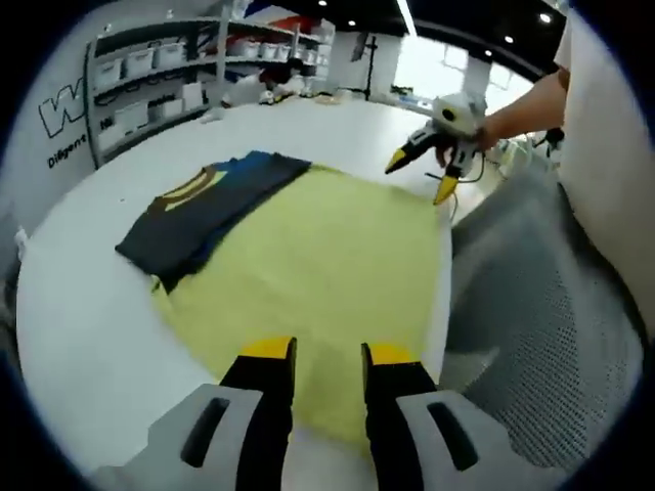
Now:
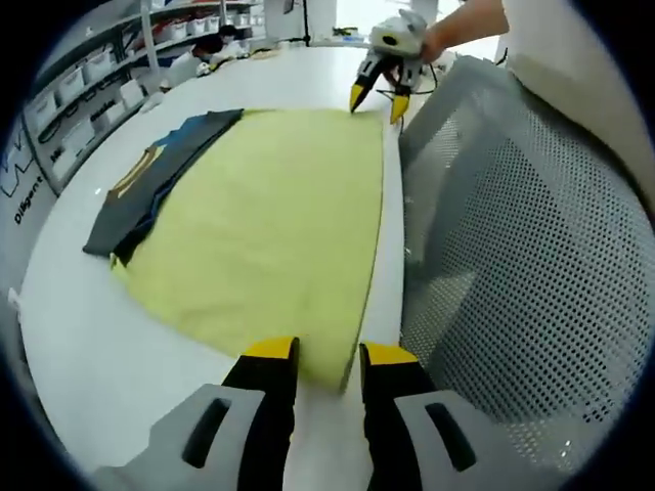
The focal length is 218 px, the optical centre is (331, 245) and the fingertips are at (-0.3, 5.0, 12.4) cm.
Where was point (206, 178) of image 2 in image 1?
[267, 229]
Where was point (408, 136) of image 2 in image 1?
[458, 229]
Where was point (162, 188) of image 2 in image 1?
[222, 226]
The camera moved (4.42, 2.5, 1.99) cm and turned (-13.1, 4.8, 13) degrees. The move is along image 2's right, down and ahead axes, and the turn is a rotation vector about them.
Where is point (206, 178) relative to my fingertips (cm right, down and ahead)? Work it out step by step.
In image 1: (267, 229)
Lens distortion: too large to triangulate
Depth ~ 22.1 cm
Right of the camera ~ -15.0 cm
Down from the camera ~ -8.0 cm
From the fingertips = (right, down, depth) - fingertips = (-15.0, -8.0, 22.1) - (-0.3, 5.0, 12.4) = (-14.7, -13.0, 9.7) cm
If I closed now, would that point be between the fingertips? no
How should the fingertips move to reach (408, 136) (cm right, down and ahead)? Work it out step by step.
In image 1: (458, 229)
Lens distortion: too large to triangulate
Depth ~ 26.4 cm
Right of the camera ~ 10.8 cm
Down from the camera ~ -15.2 cm
From the fingertips = (right, down, depth) - fingertips = (10.8, -15.2, 26.4) - (-0.3, 5.0, 12.4) = (11.1, -20.2, 14.0) cm
If I closed now, would that point be between the fingertips? no
